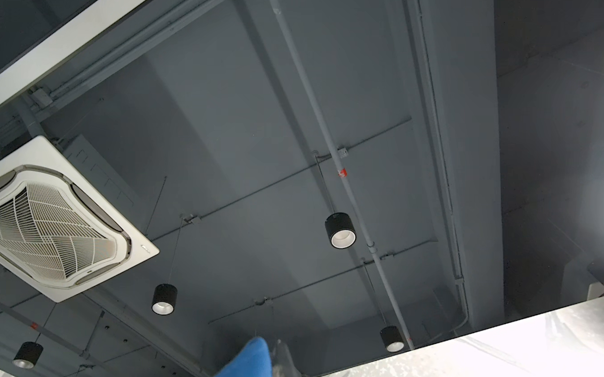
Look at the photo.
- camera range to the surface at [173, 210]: 278 cm.
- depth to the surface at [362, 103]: 244 cm.
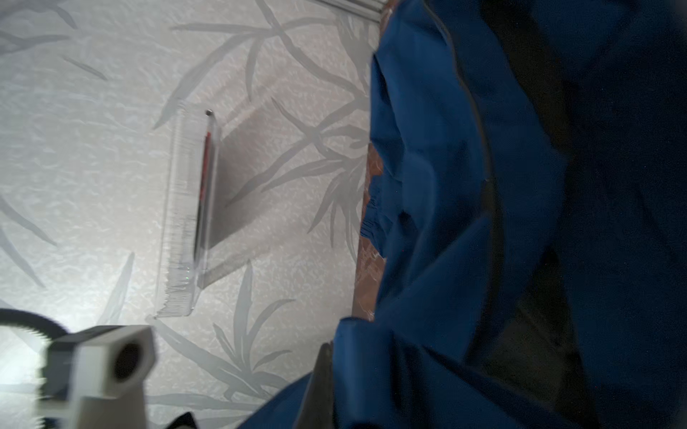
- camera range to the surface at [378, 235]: 45 cm.
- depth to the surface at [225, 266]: 56 cm.
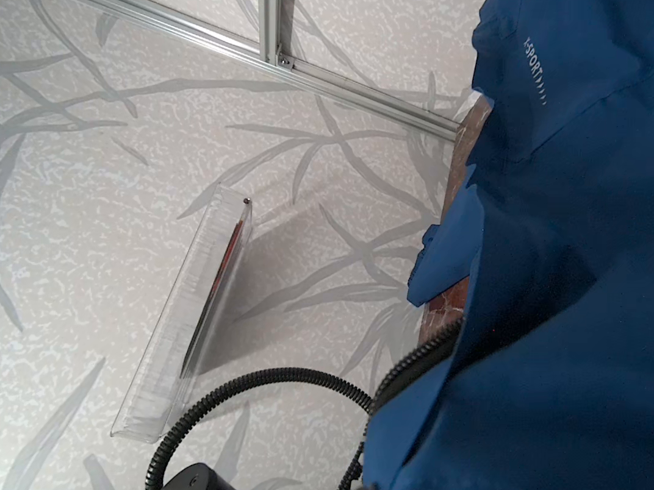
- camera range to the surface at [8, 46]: 81 cm.
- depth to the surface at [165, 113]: 81 cm.
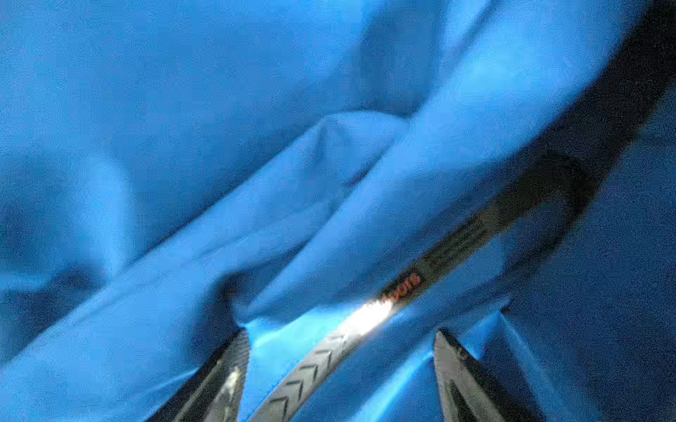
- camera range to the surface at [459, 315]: 10 cm.
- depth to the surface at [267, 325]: 9 cm.
